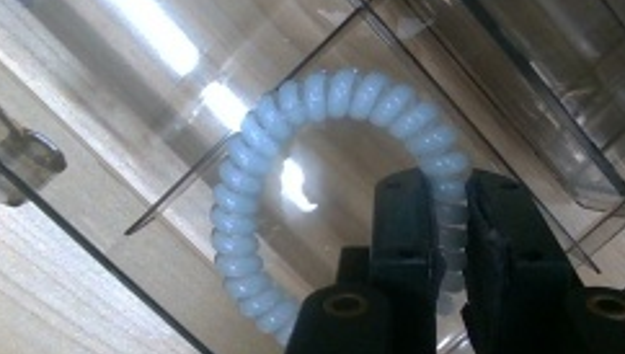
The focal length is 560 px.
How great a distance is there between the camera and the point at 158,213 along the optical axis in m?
0.146

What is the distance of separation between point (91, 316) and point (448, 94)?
4.58 inches

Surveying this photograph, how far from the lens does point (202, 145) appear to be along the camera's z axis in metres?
0.157

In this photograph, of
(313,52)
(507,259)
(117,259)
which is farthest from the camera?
(313,52)

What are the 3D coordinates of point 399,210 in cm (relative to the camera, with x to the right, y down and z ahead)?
(1.4, 0.5, 8.9)

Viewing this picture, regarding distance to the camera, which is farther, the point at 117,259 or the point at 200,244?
the point at 200,244

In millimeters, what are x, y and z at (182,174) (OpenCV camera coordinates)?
(-34, -1, 158)

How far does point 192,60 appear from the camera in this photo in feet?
0.509

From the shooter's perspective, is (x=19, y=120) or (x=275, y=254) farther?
(x=275, y=254)

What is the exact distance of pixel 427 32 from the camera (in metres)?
0.155

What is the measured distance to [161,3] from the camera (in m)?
0.153

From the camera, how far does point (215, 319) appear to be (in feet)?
0.356

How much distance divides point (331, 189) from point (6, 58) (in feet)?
0.291

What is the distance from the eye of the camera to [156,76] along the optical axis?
0.155 m

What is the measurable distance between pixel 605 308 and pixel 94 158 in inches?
4.24

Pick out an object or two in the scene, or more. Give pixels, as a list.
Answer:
- hair tie (251, 205)

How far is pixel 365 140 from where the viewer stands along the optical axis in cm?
15.8

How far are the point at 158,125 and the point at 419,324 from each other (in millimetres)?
103
